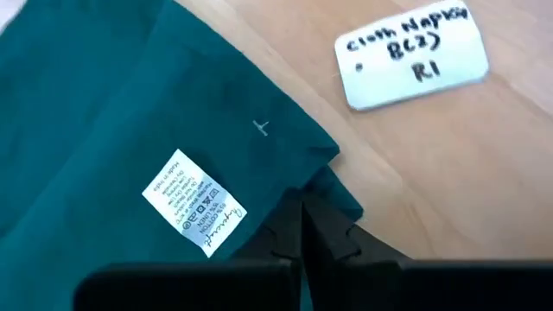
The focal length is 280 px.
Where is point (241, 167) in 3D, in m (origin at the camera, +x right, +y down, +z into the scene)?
(-0.015, 0.005, 0.118)

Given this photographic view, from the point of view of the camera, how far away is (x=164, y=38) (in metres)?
0.142

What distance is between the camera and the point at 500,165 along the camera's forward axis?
9.0 centimetres

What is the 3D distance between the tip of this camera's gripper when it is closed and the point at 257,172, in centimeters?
2.2

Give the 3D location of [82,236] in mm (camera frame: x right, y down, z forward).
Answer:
(-97, 41, 139)

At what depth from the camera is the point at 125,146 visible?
138 mm

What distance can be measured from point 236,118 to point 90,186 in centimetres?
8.5

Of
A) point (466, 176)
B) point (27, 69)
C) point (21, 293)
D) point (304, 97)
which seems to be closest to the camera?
point (466, 176)

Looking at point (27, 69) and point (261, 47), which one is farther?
point (27, 69)

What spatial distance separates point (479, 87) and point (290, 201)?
7.6 cm

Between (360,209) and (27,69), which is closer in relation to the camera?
(360,209)

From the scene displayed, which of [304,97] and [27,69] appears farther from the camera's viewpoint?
[27,69]

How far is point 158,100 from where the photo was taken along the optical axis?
136 millimetres

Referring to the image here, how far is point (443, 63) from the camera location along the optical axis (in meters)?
0.100

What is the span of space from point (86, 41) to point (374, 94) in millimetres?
163

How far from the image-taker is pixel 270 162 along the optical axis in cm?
11.4

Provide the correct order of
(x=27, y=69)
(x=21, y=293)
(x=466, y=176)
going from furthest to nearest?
(x=27, y=69) → (x=21, y=293) → (x=466, y=176)

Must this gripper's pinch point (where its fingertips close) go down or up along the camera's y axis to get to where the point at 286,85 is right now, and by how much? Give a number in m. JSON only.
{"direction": "up", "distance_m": 0.047}

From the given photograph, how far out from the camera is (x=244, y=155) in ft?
0.389

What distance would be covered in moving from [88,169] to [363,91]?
0.453 ft

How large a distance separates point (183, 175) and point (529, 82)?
13.3 centimetres

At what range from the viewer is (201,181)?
0.123 meters

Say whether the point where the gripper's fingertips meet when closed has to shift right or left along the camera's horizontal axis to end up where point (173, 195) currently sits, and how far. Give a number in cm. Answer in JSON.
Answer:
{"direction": "left", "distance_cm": 5.7}

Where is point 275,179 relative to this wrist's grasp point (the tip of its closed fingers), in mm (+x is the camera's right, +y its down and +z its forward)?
(-11, -9, 3)

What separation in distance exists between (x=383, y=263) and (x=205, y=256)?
0.298 ft

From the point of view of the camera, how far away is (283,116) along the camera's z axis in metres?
0.116

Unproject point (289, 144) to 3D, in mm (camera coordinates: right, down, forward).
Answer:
(5, -4, 113)
